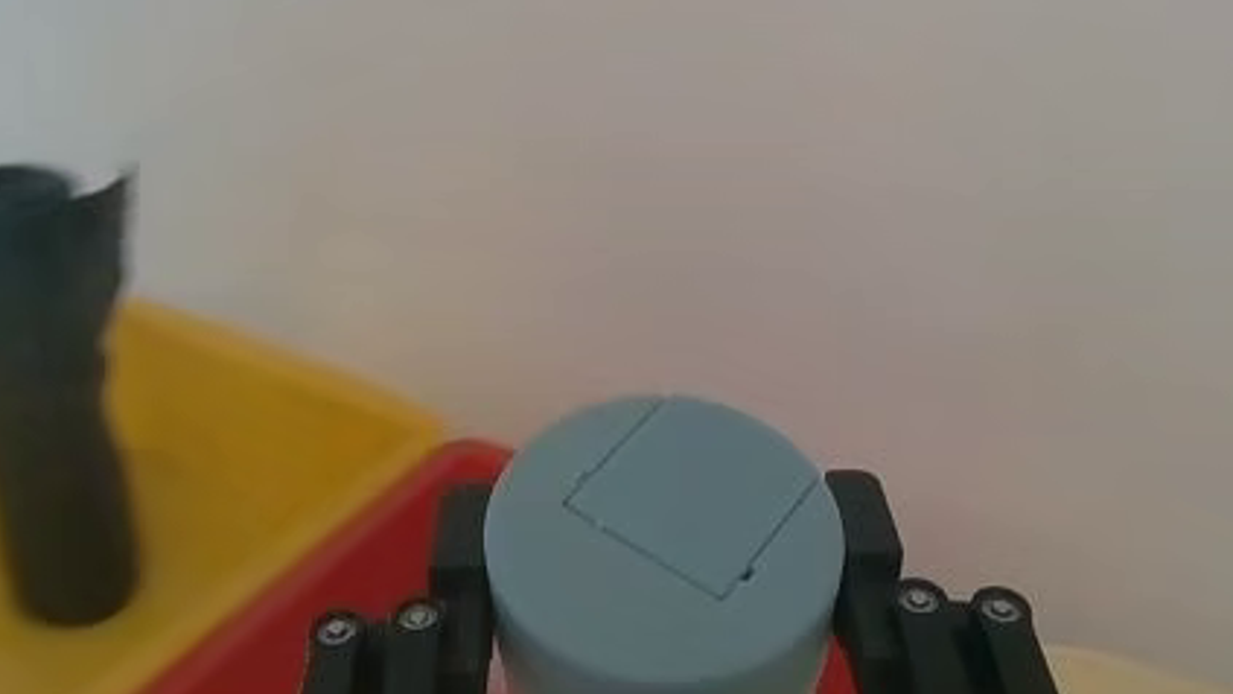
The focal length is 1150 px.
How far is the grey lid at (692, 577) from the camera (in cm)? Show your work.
True span ≈ 4.6 cm
Opposite edges: (491, 580), (841, 575)
Span in the image = √((841 − 491)² + (580 − 575)²) = 350 px
Depth = focal length × true span / span in the image = 1150 × 4.6 / 350 = 15.1 cm
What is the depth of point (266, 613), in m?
0.29
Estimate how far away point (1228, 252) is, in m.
0.31
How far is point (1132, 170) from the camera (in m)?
0.32
